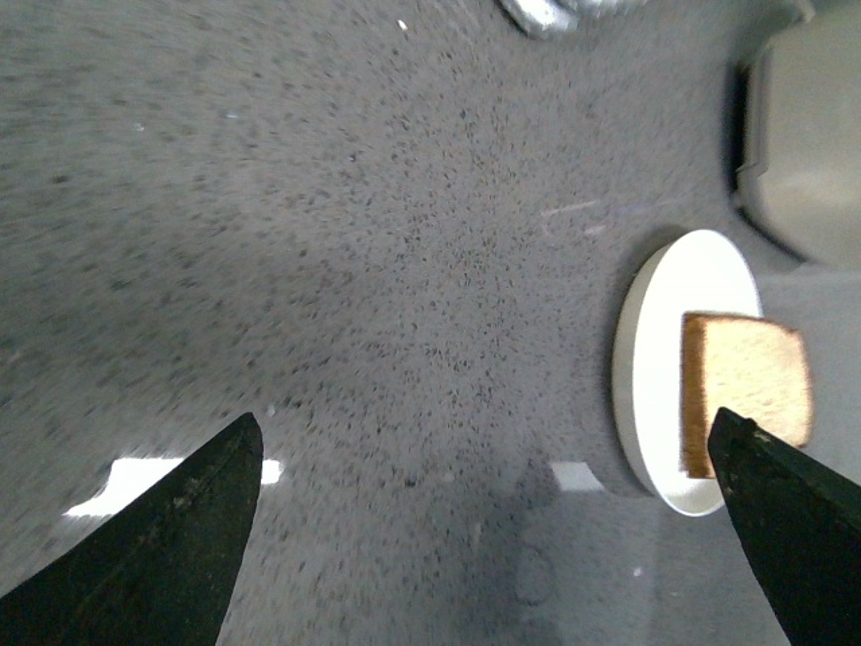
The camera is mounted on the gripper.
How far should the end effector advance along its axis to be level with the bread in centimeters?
21.5
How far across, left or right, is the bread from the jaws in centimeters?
19.7 right
